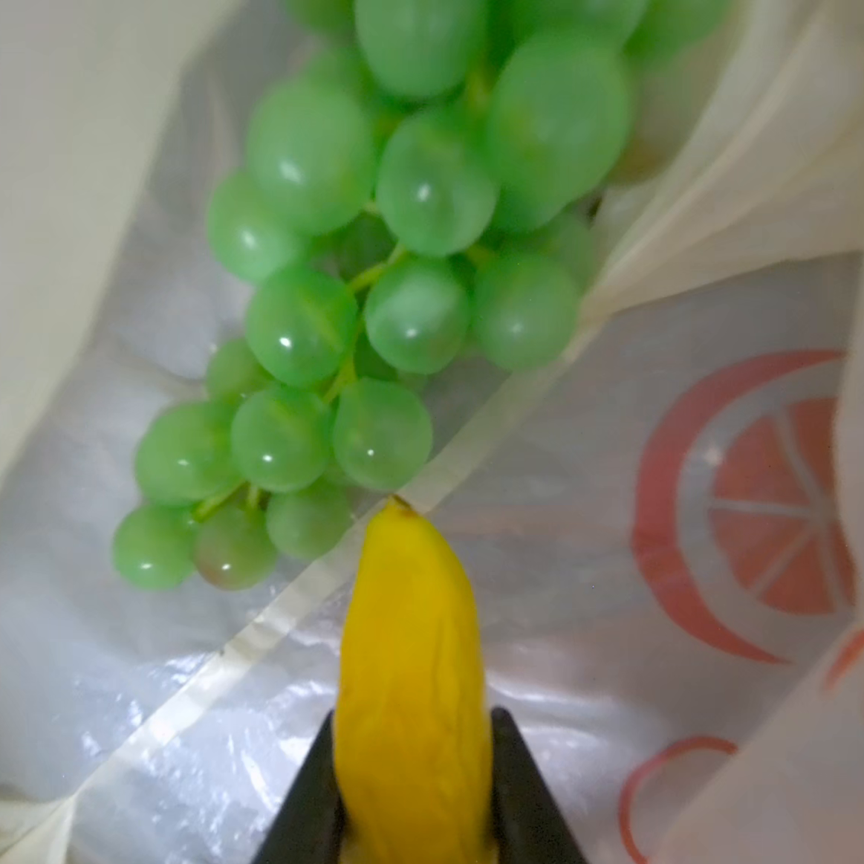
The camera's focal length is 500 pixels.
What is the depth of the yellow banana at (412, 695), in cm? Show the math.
Real size ~ 2.1 cm
Endpoints: (337, 699), (484, 693)
Size in the image = sqrt((484 - 337)**2 + (699 - 693)**2) = 147 px
Distance from the camera = focal length * real size / size in the image = 500 * 2.1 / 147 = 7.1 cm
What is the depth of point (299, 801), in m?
0.070
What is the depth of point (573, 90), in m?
0.068
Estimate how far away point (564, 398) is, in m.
0.113
